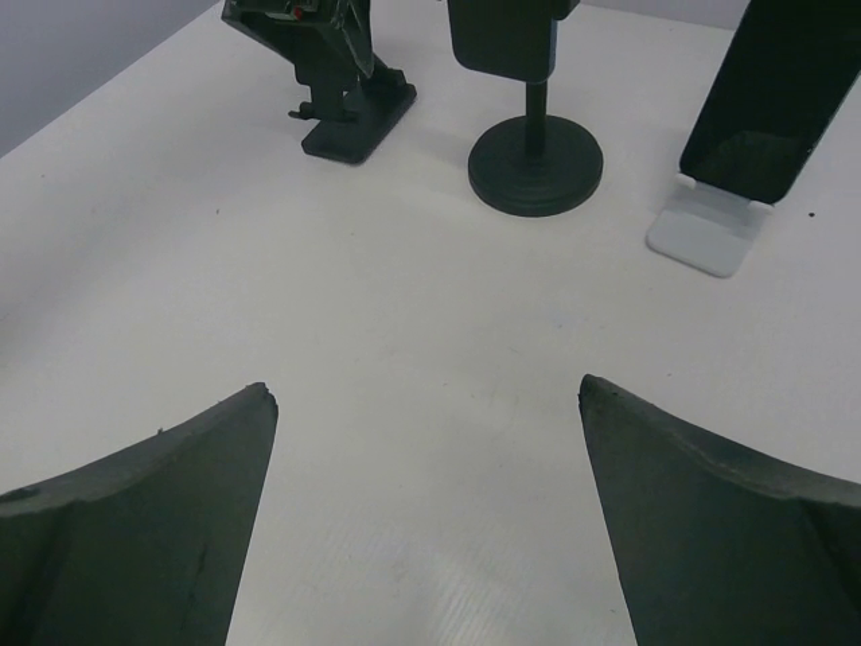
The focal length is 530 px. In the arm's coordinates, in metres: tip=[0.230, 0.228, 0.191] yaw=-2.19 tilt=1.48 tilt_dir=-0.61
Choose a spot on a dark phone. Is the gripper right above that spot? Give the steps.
Dark phone: pixel (787, 74)
Spot straight below the gripper: (470, 536)
Error right in the picture ≈ 0.208 m
Error up in the picture ≈ 0.233 m
Picture right, in the arm's axes = (cos(yaw), sin(yaw)) = (cos(-2.19), sin(-2.19)) = (-0.580, -0.814)
Picture up, in the arm's axes = (-sin(yaw), cos(yaw)) = (0.814, -0.580)
Move = error right * picture right + error up * picture up = 0.208 * (-0.580, -0.814) + 0.233 * (0.814, -0.580) = (0.069, -0.304) m
Goal = tip + move = (0.230, 0.228) + (0.069, -0.304) = (0.299, -0.076) m
Length of the move = sqrt(0.069^2 + (-0.304)^2) = 0.312 m
Lined up (within 0.02 m)? 0.312 >= 0.02, so no
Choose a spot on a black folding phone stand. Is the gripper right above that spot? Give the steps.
Black folding phone stand: pixel (320, 34)
Spot straight below the gripper: (470, 536)
Error right in the picture ≈ -0.093 m
Error up in the picture ≈ 0.345 m
Picture right, in the arm's axes = (cos(yaw), sin(yaw)) = (cos(-2.19), sin(-2.19)) = (-0.580, -0.814)
Picture up, in the arm's axes = (-sin(yaw), cos(yaw)) = (0.814, -0.580)
Move = error right * picture right + error up * picture up = -0.093 * (-0.580, -0.814) + 0.345 * (0.814, -0.580) = (0.335, -0.124) m
Goal = tip + move = (0.230, 0.228) + (0.335, -0.124) = (0.565, 0.104) m
Length of the move = sqrt(0.335^2 + (-0.124)^2) = 0.357 m
Lined up (within 0.02 m)? 0.357 >= 0.02, so no
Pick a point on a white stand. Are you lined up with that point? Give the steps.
White stand: pixel (706, 229)
Spot straight below the gripper: (470, 536)
Error right in the picture ≈ 0.186 m
Error up in the picture ≈ 0.211 m
Picture right, in the arm's axes = (cos(yaw), sin(yaw)) = (cos(-2.19), sin(-2.19)) = (-0.580, -0.814)
Picture up, in the arm's axes = (-sin(yaw), cos(yaw)) = (0.814, -0.580)
Move = error right * picture right + error up * picture up = 0.186 * (-0.580, -0.814) + 0.211 * (0.814, -0.580) = (0.064, -0.274) m
Goal = tip + move = (0.230, 0.228) + (0.064, -0.274) = (0.294, -0.046) m
Length of the move = sqrt(0.064^2 + (-0.274)^2) = 0.281 m
Lined up (within 0.02 m)? 0.281 >= 0.02, so no
